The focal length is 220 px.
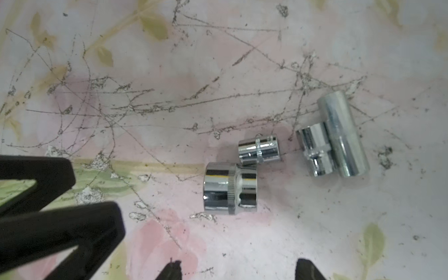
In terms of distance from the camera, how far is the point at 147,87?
0.18m

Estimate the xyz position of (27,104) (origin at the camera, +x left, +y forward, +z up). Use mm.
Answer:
(180, 218, 30)

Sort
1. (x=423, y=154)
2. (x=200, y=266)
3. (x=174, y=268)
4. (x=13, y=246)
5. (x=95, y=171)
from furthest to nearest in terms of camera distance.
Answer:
1. (x=95, y=171)
2. (x=200, y=266)
3. (x=423, y=154)
4. (x=174, y=268)
5. (x=13, y=246)

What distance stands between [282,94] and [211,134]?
57 mm

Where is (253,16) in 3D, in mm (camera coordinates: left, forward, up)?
(-21, 157, 80)

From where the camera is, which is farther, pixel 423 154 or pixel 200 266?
pixel 200 266

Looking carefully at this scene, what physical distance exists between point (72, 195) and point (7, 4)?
7.00 inches

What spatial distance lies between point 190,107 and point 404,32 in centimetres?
14.6

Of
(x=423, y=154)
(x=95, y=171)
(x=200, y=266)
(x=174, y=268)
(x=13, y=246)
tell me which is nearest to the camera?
(x=13, y=246)

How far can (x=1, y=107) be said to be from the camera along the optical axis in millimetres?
228

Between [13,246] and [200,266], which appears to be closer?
[13,246]

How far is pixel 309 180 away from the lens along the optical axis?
5.81 inches

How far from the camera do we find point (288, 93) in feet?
0.50

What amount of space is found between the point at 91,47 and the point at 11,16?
9.7 cm

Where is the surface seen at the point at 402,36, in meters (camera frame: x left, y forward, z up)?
(-0.109, 0.131, 0.058)

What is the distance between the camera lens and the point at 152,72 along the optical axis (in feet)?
0.59

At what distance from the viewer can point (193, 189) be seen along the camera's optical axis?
17.2cm

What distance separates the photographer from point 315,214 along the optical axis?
14.6cm

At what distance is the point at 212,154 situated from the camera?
0.17 meters

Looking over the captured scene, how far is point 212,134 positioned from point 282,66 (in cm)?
6.6

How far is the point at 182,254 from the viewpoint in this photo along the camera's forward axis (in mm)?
175

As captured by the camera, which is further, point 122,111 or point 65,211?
point 122,111

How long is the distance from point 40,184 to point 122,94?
0.09 meters
